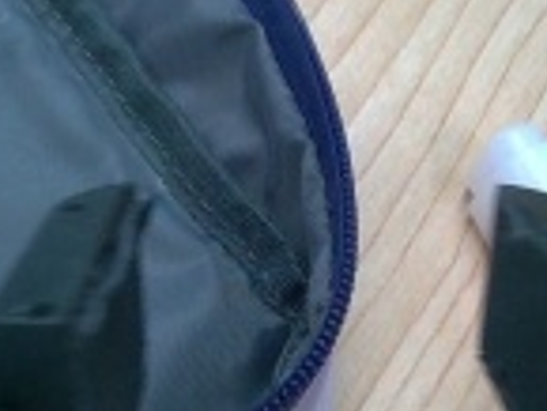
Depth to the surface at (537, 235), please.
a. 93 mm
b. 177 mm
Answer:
a
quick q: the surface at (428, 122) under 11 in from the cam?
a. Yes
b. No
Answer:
a
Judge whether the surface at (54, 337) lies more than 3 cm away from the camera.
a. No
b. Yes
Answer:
b
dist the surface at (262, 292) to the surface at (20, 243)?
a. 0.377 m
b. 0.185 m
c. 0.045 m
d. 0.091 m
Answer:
c
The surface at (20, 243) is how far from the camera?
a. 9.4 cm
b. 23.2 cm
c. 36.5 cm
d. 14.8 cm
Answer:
d
